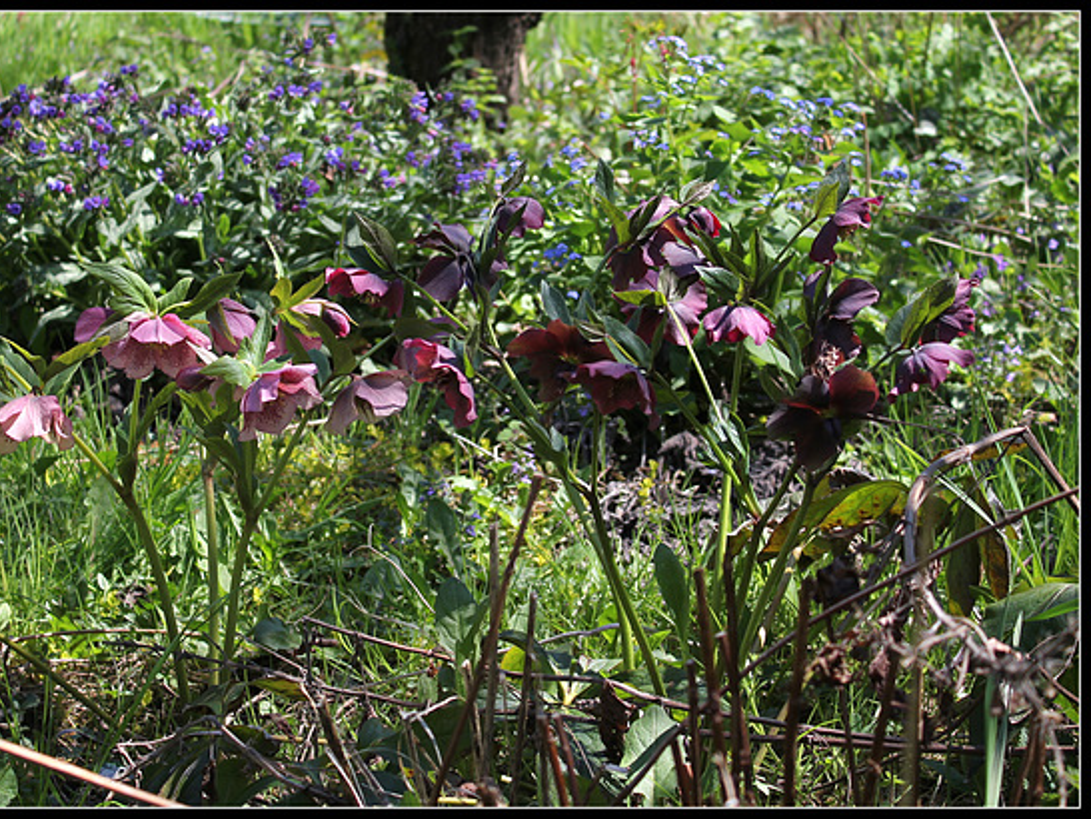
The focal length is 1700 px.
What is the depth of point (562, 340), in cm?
108.7
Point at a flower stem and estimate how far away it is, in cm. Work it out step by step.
Location: (150, 554)
Edges: (78, 438), (186, 690)
Apparent size = sqrt((186 - 78)**2 + (690 - 438)**2) = 274 px
Real size ~ 18.5 cm
Depth = focal length * real size / apparent size = 1700 * 18.5 / 274 = 114.8 cm
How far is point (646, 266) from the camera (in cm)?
113.3
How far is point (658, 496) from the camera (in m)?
1.65
